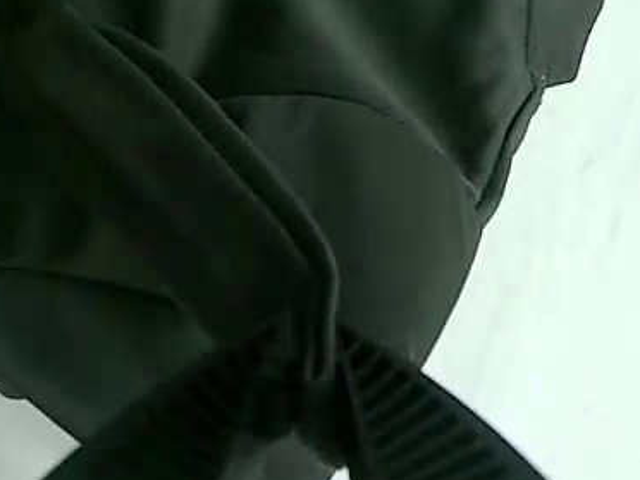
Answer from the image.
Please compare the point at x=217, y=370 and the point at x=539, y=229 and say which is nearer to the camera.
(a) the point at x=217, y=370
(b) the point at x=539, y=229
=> (a) the point at x=217, y=370
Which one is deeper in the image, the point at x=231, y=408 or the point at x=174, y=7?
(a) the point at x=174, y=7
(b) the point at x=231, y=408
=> (a) the point at x=174, y=7
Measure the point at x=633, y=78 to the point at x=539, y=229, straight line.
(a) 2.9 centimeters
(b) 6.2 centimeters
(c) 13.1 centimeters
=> (b) 6.2 centimeters
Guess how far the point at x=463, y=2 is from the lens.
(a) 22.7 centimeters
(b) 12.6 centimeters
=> (a) 22.7 centimeters
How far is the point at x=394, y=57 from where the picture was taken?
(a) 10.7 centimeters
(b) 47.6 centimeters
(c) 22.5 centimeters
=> (c) 22.5 centimeters
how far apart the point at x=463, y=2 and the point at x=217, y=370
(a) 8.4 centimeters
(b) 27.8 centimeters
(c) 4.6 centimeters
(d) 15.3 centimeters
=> (d) 15.3 centimeters
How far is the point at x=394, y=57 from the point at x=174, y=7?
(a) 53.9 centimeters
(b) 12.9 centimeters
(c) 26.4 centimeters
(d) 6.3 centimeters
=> (d) 6.3 centimeters
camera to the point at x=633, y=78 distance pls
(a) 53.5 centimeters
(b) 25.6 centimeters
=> (b) 25.6 centimeters
